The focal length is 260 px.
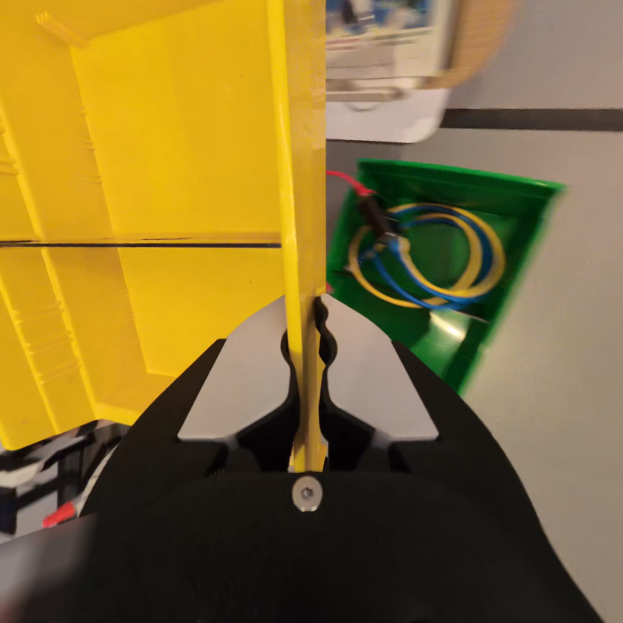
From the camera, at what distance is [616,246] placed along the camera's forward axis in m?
0.299

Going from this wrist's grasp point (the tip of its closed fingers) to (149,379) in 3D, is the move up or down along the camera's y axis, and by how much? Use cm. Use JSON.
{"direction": "down", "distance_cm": 6.9}

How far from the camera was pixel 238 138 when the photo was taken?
16.4 cm

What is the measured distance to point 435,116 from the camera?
36.5 centimetres

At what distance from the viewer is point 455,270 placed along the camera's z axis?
0.375 meters

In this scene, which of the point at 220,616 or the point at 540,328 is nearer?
the point at 220,616

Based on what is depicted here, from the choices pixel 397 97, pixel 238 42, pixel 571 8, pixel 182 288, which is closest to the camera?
pixel 238 42

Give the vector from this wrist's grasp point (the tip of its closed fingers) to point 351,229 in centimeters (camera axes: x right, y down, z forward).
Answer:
(5.8, -10.9, 22.5)

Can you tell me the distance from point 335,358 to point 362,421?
0.024m

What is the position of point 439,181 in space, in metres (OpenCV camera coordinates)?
(0.150, -0.153, 0.306)

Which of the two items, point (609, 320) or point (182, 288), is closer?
point (182, 288)

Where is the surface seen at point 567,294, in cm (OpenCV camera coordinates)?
(31.6, -2.1, 32.3)

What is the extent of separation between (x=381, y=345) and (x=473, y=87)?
0.441 metres

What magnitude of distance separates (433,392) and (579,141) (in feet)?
1.387

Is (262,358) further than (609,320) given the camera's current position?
No

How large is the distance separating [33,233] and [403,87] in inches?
13.15

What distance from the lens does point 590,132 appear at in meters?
0.301

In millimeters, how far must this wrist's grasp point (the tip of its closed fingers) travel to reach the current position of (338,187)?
362

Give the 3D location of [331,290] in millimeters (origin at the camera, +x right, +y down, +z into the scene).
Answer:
(30, -32, 388)

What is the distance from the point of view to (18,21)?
0.154m

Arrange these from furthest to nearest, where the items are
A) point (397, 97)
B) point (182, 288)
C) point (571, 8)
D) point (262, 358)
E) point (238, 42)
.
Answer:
point (571, 8)
point (397, 97)
point (182, 288)
point (238, 42)
point (262, 358)

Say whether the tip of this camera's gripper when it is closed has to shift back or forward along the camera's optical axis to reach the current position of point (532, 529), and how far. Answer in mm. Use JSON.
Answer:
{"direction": "back", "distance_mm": 96}

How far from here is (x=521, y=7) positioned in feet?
1.039

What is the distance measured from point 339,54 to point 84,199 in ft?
0.885

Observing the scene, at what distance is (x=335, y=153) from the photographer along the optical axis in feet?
1.440

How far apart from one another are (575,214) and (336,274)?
29.5cm

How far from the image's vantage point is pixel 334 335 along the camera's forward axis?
0.323 feet
